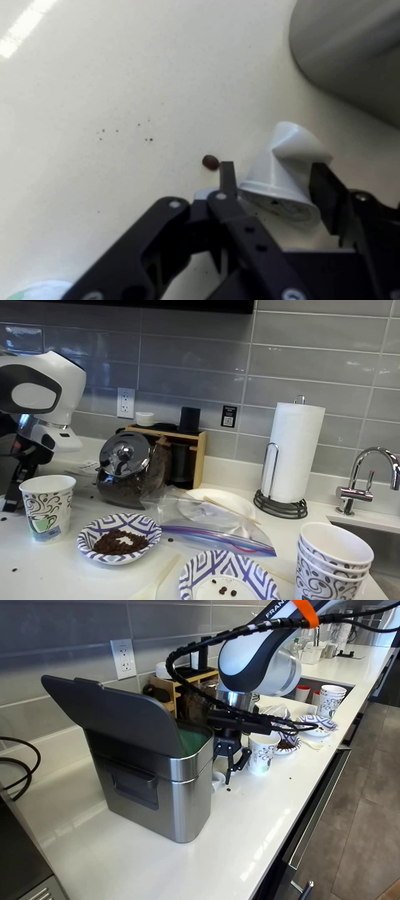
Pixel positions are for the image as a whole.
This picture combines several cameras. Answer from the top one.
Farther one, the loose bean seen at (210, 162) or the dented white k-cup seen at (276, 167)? The loose bean
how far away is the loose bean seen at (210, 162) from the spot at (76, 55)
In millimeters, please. 97 mm
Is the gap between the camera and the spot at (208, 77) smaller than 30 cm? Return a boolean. True
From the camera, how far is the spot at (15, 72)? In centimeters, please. 17.3 cm
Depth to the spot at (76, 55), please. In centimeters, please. 17.6 cm
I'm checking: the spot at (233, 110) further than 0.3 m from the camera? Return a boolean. False
